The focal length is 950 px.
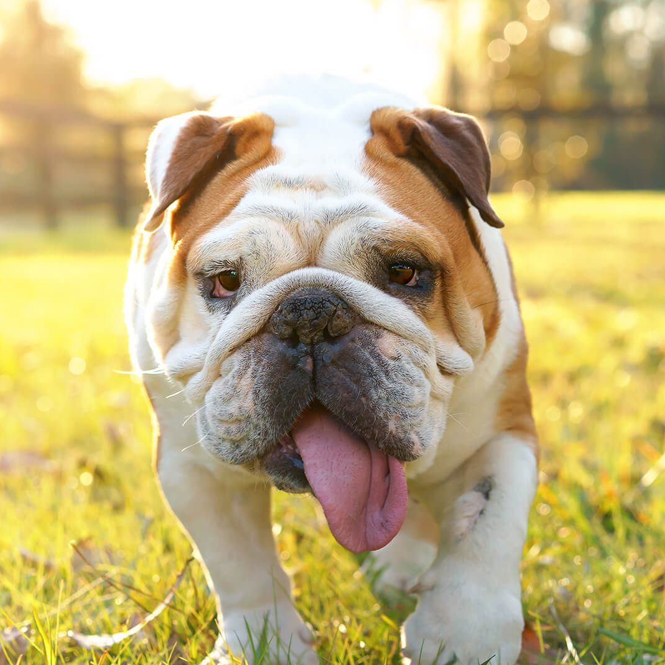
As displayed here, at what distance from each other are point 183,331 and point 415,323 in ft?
2.04

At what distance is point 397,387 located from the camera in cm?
220

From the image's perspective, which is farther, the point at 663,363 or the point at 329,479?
the point at 663,363

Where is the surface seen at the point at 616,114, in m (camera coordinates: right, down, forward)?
(5.59, -4.28, 18.47)

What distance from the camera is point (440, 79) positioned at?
3645 cm

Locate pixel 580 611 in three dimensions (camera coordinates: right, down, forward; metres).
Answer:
(0.70, 0.79, 2.68)

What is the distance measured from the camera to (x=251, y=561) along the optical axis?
8.55 feet

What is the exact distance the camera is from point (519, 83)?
21.6 m

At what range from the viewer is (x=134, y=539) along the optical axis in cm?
318

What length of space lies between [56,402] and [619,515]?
3023 millimetres

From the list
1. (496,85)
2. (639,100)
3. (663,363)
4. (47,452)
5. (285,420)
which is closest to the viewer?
(285,420)

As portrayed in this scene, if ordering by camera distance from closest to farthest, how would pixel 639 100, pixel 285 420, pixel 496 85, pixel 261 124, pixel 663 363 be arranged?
pixel 285 420
pixel 261 124
pixel 663 363
pixel 496 85
pixel 639 100

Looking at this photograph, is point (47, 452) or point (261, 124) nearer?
point (261, 124)

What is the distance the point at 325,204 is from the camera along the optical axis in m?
2.34

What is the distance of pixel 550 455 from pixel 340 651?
1834 mm

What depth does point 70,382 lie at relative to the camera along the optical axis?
215 inches

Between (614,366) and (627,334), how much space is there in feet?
3.39

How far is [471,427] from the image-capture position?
266 cm

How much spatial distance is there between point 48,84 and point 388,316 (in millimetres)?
31493

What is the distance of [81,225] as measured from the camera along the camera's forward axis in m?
19.8

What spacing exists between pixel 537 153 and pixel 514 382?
18.6m

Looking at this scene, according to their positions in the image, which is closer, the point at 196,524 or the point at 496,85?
the point at 196,524

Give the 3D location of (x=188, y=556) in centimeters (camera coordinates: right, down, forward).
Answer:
(-46, 72, 305)
